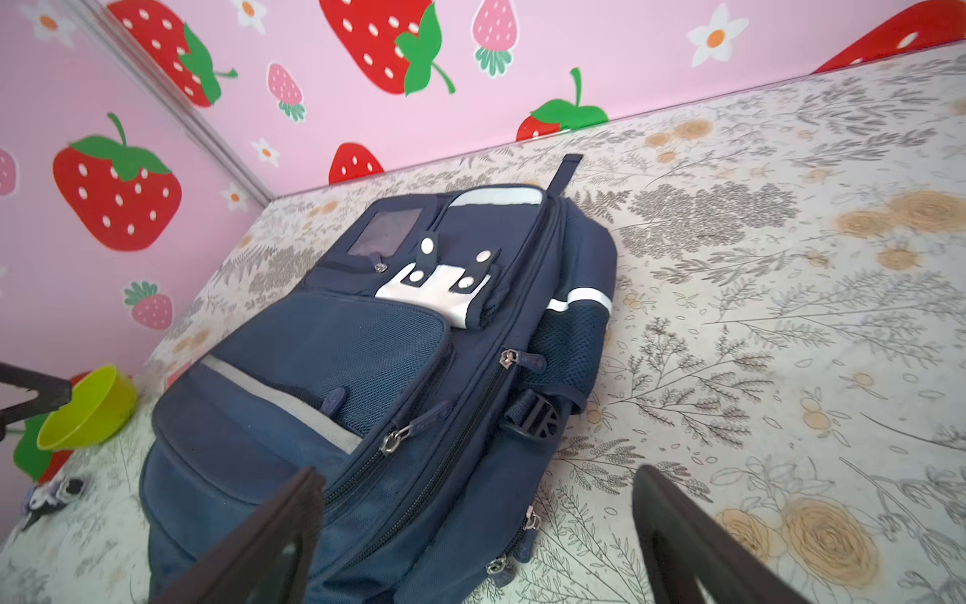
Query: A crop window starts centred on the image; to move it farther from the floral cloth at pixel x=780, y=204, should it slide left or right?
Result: left
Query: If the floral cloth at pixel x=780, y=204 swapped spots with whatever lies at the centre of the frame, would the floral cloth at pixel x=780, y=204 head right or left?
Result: left
